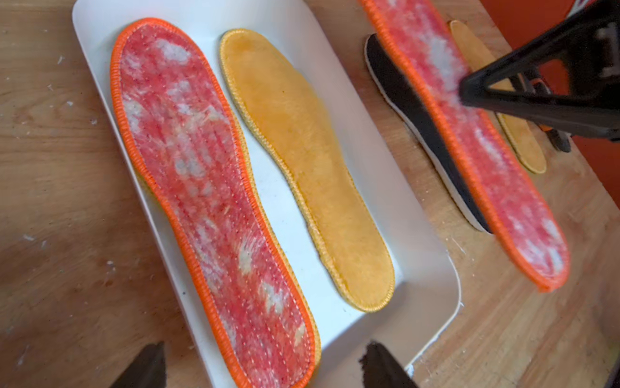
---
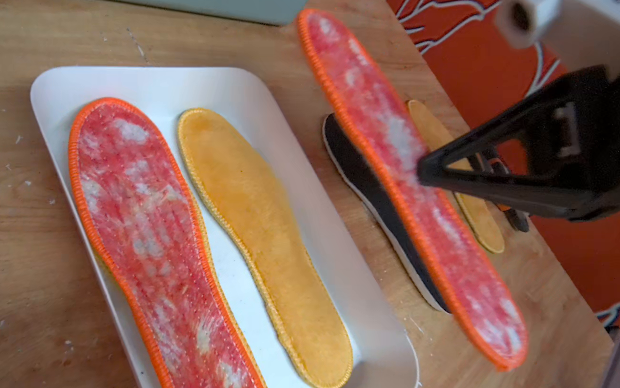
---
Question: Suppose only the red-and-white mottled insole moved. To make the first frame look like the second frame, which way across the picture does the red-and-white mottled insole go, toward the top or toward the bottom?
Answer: Toward the bottom

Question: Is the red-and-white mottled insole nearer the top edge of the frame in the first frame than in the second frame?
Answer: Yes

